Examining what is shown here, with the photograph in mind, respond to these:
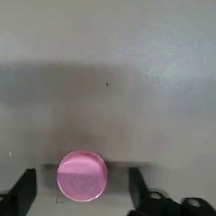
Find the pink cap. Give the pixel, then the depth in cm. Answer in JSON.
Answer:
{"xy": [82, 176], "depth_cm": 14.3}

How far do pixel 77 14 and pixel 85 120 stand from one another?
3.09 inches

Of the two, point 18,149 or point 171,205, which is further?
point 18,149

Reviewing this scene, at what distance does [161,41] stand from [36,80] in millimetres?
98

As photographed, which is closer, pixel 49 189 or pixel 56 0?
pixel 56 0

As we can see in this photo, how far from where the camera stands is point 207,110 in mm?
149

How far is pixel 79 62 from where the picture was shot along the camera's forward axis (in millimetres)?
140

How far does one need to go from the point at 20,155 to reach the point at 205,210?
0.132 m

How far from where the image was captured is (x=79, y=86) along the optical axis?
14.3 centimetres

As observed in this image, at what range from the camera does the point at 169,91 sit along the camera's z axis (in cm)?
14.6

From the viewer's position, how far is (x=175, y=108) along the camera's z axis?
5.83 inches

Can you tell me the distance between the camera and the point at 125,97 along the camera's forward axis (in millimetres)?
146

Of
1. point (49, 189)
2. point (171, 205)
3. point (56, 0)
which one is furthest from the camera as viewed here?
point (49, 189)

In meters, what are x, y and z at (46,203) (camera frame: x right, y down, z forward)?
(-0.053, 0.083, 0.159)

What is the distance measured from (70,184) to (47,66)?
92 millimetres

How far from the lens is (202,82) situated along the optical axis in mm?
145

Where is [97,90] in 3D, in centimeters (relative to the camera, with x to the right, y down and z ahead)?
(-0.8, -1.4, 14.4)

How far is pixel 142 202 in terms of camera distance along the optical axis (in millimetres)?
97
